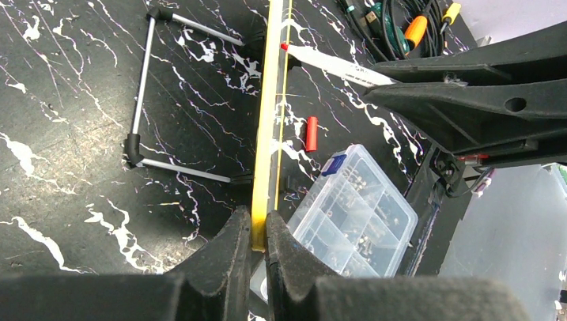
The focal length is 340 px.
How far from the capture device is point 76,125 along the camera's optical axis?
10.46 inches

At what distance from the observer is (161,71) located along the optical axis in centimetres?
31.6

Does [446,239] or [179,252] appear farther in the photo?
[446,239]

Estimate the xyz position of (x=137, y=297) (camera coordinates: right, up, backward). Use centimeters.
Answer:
(-1.4, -1.3, -3.1)

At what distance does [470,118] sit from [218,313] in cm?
22.0

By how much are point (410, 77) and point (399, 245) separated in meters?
0.250

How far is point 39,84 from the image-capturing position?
255 mm

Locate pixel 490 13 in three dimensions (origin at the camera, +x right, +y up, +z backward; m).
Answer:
(0.407, 0.289, -0.702)

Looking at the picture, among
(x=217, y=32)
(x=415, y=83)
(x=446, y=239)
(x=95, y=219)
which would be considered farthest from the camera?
(x=446, y=239)

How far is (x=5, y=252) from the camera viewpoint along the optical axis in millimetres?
224

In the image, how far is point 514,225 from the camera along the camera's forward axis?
678 mm

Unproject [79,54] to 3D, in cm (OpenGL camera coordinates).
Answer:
(-17.1, 8.8, -27.7)

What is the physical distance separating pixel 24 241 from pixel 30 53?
145mm

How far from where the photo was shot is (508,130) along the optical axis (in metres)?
0.207

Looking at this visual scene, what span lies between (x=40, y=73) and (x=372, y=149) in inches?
15.10

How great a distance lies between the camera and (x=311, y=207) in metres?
0.348

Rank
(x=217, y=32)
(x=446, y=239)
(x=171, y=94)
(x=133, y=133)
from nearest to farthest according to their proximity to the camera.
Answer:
(x=133, y=133)
(x=171, y=94)
(x=217, y=32)
(x=446, y=239)

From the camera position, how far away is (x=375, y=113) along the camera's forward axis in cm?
49.0

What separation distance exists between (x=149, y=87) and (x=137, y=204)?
0.107 metres

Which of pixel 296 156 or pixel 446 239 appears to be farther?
pixel 446 239

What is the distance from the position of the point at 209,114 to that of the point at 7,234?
0.193m

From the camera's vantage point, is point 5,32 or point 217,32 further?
point 217,32

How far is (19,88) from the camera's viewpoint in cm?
24.7
